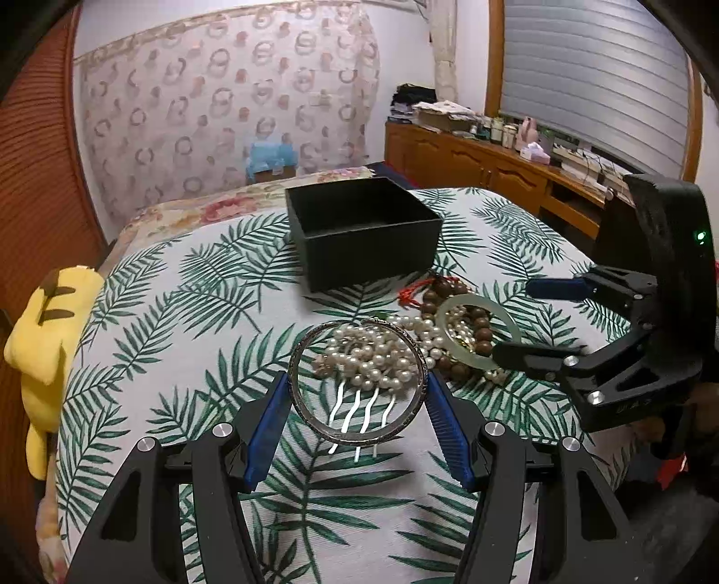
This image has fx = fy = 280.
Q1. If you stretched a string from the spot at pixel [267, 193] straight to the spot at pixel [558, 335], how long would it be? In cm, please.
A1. 128.2 centimeters

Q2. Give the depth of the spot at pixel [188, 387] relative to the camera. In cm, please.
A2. 16.9 centimeters

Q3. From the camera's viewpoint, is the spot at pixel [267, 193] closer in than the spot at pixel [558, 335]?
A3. Nope

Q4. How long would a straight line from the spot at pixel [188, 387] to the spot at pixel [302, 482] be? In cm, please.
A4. 10.8 centimeters

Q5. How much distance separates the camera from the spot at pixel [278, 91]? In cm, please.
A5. 149.9 centimeters

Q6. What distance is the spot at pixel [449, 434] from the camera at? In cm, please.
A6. 8.0 centimeters

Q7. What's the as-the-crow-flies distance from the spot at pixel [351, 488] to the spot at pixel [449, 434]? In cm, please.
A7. 8.3 centimeters

